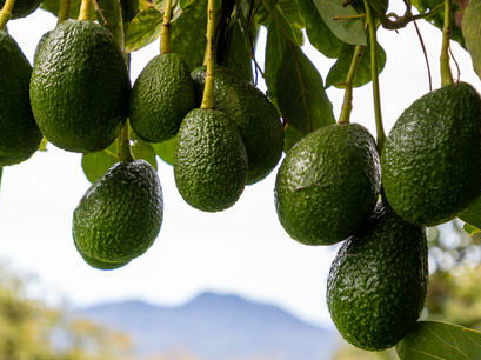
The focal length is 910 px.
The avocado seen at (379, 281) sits 58.0 centimeters from the camera.
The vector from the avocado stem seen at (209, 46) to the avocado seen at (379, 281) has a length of 18.8 centimeters.
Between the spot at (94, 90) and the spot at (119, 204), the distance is 8.5 centimeters.
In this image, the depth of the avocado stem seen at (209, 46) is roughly 60.0 centimeters.
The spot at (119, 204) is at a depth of 63.3 centimeters.
